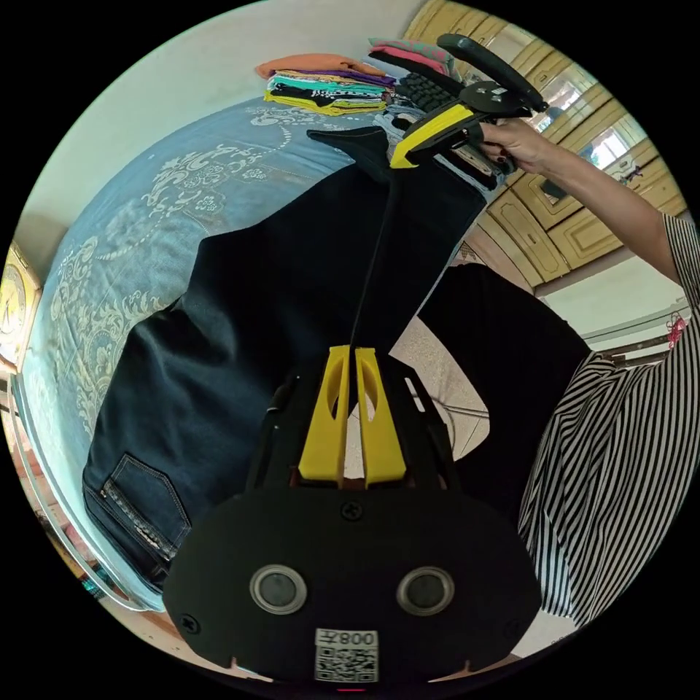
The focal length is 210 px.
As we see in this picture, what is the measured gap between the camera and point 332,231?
0.304 m

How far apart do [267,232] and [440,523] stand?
371 mm

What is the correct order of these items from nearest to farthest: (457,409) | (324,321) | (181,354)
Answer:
1. (181,354)
2. (324,321)
3. (457,409)

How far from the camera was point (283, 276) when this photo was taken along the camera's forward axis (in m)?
0.269

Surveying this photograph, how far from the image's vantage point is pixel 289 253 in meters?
0.279

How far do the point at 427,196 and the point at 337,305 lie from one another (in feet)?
1.216

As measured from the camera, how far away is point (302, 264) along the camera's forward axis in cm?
28.2

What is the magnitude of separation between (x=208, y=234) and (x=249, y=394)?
11.95 inches

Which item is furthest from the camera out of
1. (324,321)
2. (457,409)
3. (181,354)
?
(457,409)

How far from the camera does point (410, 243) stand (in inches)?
13.14

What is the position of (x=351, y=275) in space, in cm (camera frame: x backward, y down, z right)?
(-29.8, -12.1, -0.1)

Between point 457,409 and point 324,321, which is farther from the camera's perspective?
point 457,409

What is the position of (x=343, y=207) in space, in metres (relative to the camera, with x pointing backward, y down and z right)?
(-0.315, -0.268, -0.016)

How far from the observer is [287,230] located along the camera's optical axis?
0.285 metres

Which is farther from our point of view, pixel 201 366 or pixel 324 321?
pixel 324 321

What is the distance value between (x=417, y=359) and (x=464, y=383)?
326mm

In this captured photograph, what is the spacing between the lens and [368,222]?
1.055 ft

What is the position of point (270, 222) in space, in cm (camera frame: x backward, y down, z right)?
(-28.2, -22.1, -13.5)

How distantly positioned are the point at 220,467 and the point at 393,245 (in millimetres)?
427

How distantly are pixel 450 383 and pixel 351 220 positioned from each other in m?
0.950

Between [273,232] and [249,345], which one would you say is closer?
[249,345]

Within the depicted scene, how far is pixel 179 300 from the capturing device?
23.4 centimetres

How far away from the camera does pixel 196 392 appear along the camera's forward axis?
7.77 inches
